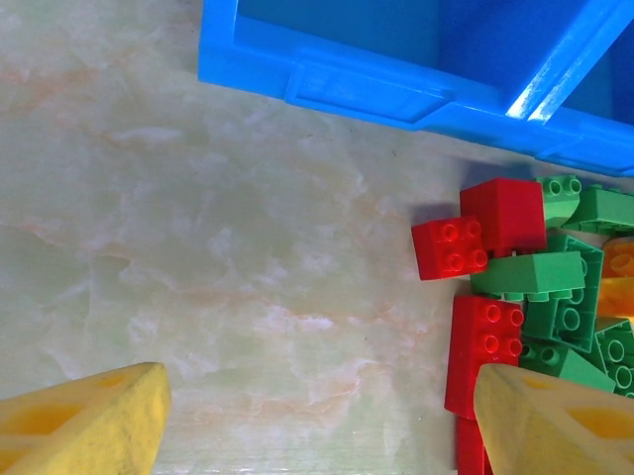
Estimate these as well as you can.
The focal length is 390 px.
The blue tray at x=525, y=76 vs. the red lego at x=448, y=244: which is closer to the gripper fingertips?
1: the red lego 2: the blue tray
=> 1
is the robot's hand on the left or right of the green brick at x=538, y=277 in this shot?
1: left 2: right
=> 1
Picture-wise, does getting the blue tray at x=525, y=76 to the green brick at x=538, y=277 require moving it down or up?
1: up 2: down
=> 2
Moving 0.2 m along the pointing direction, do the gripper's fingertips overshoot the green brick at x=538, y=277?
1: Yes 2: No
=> 1
